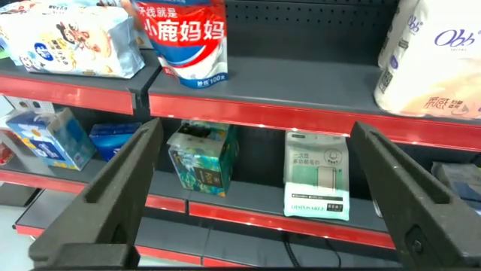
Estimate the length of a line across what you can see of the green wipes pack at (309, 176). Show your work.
Physical size ≈ 17.2 cm
Edges: (284, 176), (348, 176)
Size in pixels = 348 − 284 = 64 px
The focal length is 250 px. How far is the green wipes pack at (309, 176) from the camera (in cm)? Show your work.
Distance = focal length × physical size / size in pixels = 250 × 17.2 / 64 = 67.2 cm
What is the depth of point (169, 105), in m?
0.43
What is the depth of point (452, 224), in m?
0.07
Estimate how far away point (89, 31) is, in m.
0.38
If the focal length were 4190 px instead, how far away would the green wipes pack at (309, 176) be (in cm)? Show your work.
Distance = focal length × physical size / size in pixels = 4190 × 17.2 / 64 = 1126.1 cm
